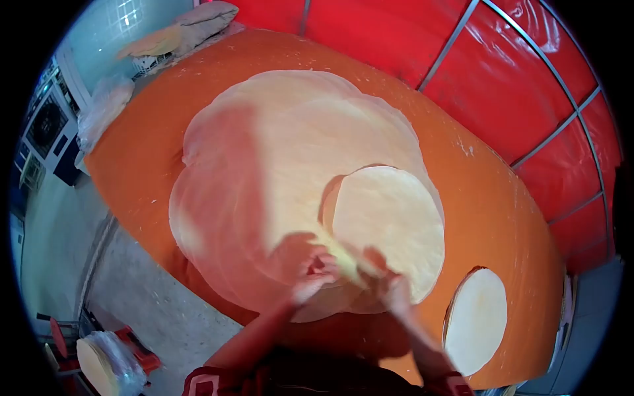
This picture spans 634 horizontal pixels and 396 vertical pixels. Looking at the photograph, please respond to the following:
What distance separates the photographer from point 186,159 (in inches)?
18.19

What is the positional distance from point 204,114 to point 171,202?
0.318 metres

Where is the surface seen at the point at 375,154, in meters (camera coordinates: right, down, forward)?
(0.172, -0.183, 0.599)

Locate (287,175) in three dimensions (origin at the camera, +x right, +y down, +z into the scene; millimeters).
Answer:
(-83, -97, 509)

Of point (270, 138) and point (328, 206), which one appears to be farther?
point (270, 138)

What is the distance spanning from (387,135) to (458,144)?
0.440 m

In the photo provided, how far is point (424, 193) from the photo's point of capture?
0.552 metres

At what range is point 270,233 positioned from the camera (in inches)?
17.72

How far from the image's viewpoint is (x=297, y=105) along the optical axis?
23.57 inches

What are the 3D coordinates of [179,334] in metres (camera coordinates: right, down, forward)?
(-1.037, 0.893, 1.026)

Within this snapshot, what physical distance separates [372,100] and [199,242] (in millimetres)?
759

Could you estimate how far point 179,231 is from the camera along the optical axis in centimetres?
39.8

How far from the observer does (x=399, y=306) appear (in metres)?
0.329

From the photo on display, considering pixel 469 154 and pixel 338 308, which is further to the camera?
pixel 469 154

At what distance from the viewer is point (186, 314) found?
1033 mm

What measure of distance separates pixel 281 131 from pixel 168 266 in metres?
0.477

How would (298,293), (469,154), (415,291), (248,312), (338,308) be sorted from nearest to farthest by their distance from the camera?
(298,293), (248,312), (338,308), (415,291), (469,154)

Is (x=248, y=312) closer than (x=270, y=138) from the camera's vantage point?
Yes

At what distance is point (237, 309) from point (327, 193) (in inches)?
13.46

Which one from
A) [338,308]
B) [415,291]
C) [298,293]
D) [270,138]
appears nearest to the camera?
[298,293]

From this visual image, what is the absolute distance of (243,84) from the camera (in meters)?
0.607

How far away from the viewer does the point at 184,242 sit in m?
0.394

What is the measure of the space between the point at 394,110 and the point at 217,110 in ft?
2.176
